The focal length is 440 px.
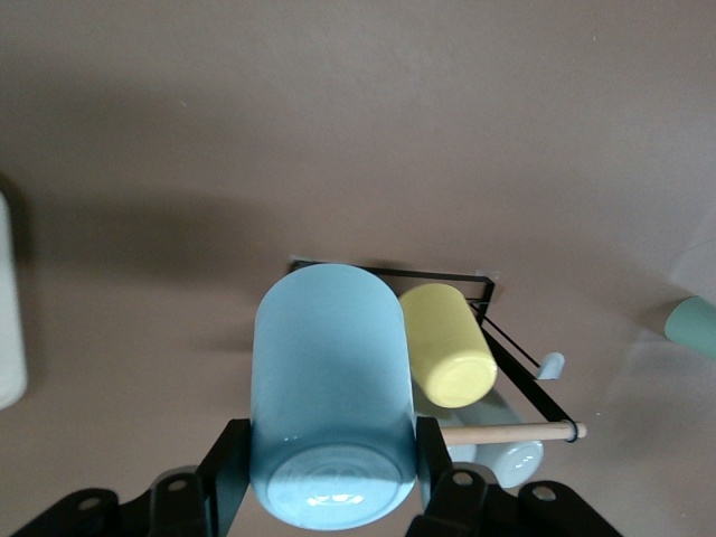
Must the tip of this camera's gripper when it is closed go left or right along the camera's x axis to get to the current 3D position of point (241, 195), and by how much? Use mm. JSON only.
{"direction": "left", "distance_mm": 96}

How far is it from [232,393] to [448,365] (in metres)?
0.269

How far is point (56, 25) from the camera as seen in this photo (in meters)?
0.297

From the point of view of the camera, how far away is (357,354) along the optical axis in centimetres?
15.3

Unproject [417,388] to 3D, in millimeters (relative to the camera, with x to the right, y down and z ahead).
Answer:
(47, 95, 358)

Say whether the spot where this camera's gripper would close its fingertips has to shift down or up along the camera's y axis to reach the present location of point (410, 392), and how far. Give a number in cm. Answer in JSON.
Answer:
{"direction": "up", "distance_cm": 1.9}

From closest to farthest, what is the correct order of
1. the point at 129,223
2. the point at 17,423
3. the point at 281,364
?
the point at 281,364 → the point at 129,223 → the point at 17,423

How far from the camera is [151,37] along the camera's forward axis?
31.5 centimetres

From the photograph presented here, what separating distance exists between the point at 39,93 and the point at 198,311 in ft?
0.690

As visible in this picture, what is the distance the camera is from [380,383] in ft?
0.480

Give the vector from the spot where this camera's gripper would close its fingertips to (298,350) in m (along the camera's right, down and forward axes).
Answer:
(-0.013, -0.034, -0.007)

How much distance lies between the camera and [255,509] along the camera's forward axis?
54.2 cm

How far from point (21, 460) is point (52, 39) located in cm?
38.6

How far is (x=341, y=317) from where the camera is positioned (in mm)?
167

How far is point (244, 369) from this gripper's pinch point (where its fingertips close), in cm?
31.5

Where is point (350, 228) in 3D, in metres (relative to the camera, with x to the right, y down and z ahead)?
(-0.011, -0.044, 0.425)

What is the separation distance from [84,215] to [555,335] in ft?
1.798

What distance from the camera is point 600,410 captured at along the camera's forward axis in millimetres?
675

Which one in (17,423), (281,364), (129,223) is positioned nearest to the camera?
(281,364)

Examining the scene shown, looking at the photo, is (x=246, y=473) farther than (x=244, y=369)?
No

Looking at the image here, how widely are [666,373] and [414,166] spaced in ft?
1.889

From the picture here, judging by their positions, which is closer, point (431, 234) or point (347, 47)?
point (347, 47)

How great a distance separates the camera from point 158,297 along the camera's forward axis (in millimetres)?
397

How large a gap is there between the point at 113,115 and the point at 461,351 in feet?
1.025

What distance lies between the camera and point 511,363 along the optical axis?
0.425 meters

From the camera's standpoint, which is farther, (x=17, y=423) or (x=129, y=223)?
(x=17, y=423)

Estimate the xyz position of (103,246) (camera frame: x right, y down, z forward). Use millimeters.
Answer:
(-219, -23, 365)
